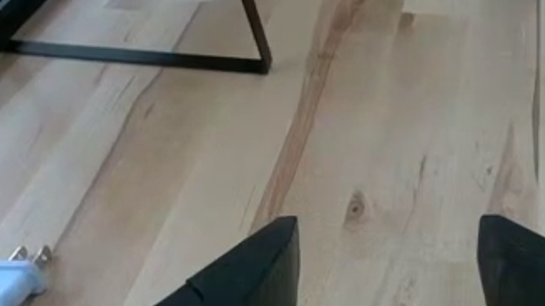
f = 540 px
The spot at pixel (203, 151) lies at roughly 30.3 centimetres from the camera.
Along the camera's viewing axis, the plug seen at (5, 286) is 25.0 centimetres out.
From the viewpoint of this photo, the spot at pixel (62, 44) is 39.1 centimetres away.
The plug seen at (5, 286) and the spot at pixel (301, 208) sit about 13.3 centimetres from each other.
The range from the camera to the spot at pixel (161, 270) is 26.0 centimetres.
